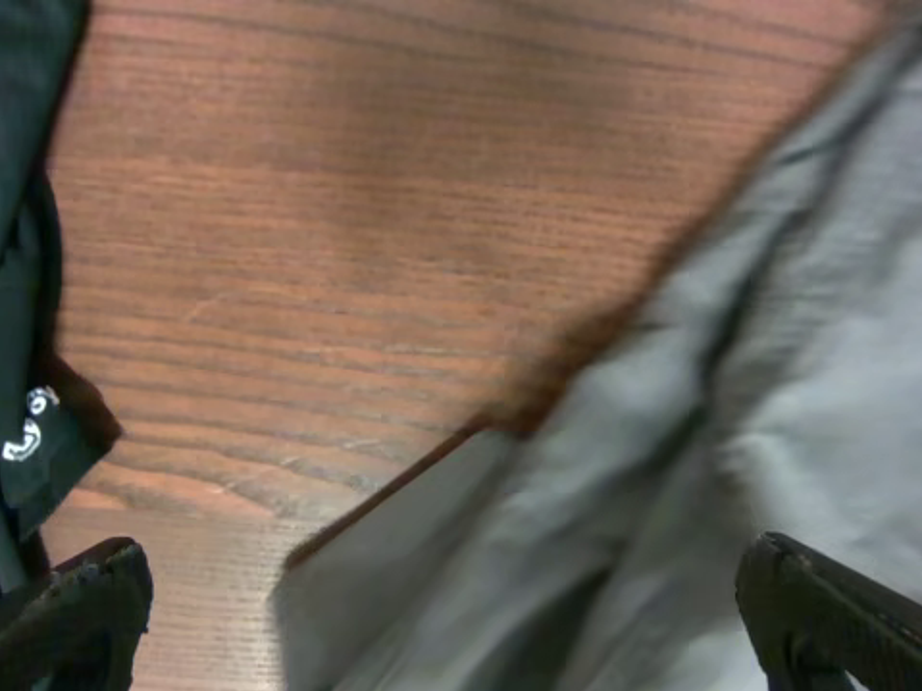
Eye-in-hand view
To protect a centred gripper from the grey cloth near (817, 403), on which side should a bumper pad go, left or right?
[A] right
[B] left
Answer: A
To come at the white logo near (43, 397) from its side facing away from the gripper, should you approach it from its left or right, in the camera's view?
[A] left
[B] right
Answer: A
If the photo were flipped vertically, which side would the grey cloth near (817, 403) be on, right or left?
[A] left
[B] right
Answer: B
